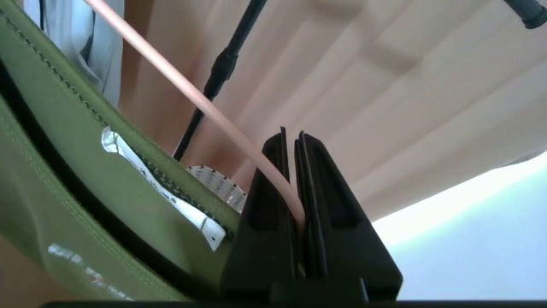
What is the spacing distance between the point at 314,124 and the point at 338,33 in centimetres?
30.1

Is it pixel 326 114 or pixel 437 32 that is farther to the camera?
pixel 326 114

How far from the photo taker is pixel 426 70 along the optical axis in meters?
0.674

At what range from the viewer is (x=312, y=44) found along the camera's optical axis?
651 mm

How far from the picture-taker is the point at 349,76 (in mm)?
715

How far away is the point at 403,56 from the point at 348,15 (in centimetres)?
17.3

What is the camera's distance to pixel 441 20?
57.9 centimetres

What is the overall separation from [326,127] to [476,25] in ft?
1.423

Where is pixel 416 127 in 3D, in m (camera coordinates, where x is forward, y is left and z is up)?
(0.818, -0.430, 0.083)

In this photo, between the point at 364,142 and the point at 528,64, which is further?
the point at 364,142

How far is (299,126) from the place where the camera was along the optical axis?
877mm

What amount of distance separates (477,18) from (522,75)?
0.207 meters

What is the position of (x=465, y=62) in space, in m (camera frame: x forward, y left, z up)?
(0.644, -0.455, 0.218)

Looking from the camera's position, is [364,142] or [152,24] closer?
[152,24]

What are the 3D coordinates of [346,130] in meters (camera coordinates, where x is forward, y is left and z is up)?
(0.871, -0.236, 0.077)

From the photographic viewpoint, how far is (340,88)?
0.748 m

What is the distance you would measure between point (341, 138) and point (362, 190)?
1.055 ft

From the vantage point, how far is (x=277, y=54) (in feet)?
2.238

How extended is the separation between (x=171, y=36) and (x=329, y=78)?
405 millimetres

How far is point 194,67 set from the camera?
2.390ft

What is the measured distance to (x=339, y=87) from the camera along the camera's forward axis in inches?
29.35
